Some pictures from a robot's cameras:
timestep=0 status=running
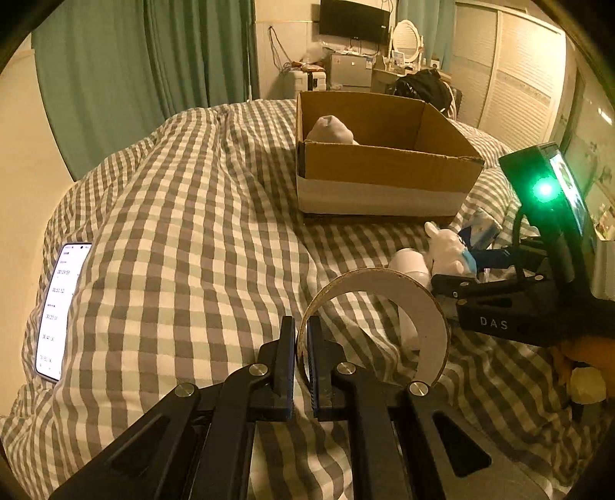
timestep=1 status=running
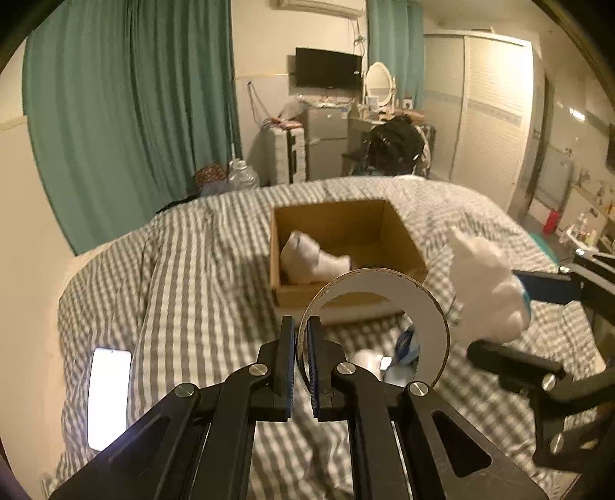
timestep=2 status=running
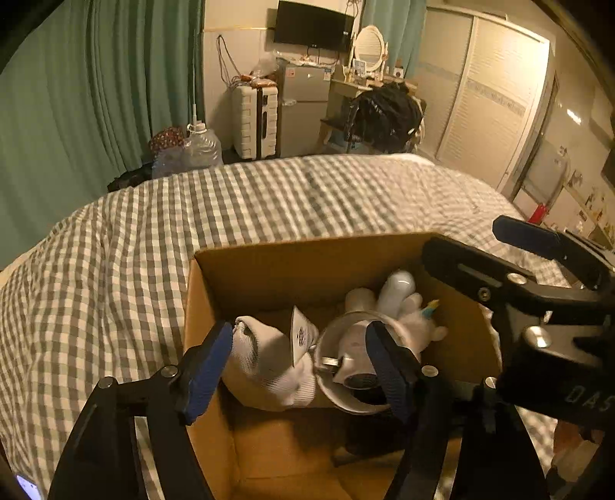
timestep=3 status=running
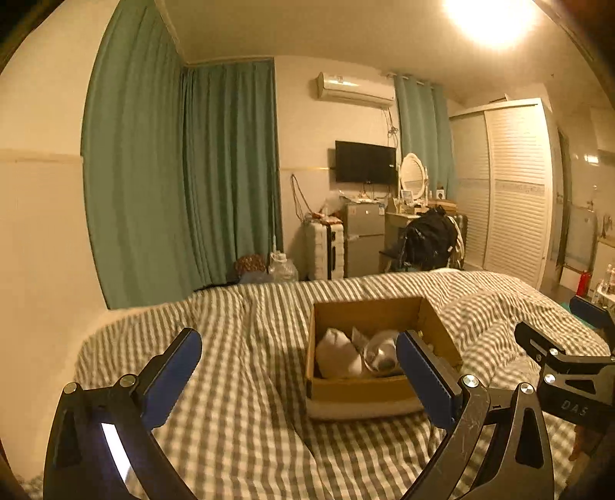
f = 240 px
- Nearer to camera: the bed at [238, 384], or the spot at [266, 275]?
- the bed at [238, 384]
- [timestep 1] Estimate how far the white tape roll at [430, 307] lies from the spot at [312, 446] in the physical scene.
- about 21.6 cm
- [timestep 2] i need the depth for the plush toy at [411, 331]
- about 18.1 cm
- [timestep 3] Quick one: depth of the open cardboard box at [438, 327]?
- about 32.9 cm
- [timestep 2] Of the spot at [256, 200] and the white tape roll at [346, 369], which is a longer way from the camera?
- the spot at [256, 200]
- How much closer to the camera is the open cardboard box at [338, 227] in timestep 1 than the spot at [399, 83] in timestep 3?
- 159.7 cm
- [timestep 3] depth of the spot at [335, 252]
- about 203.7 cm
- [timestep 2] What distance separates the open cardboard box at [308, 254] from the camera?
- about 17.4 cm
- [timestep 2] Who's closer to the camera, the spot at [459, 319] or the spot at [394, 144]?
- the spot at [459, 319]
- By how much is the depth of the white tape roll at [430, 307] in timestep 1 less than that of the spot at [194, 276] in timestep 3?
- 202.2 cm
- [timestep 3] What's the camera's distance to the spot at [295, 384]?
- about 35.4 cm
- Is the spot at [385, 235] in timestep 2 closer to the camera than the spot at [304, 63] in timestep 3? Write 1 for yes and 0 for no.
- 1
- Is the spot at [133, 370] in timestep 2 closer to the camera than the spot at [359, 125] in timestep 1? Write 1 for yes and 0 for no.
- 1
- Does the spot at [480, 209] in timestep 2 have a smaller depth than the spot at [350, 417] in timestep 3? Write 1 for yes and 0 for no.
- 0
